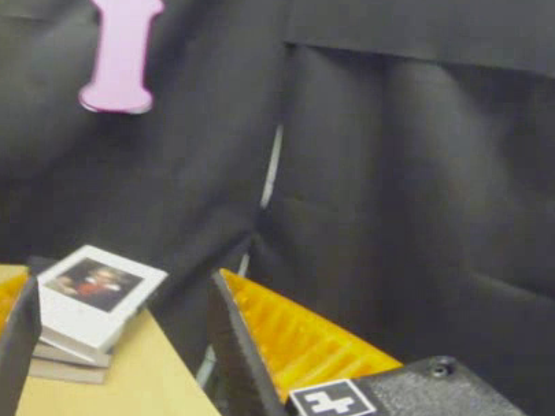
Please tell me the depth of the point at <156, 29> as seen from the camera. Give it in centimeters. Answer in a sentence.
It's roughly 87.7cm from the lens.

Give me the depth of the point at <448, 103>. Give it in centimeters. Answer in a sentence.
I'd say 85.7cm.

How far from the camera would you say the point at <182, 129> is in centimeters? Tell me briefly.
100.4cm.

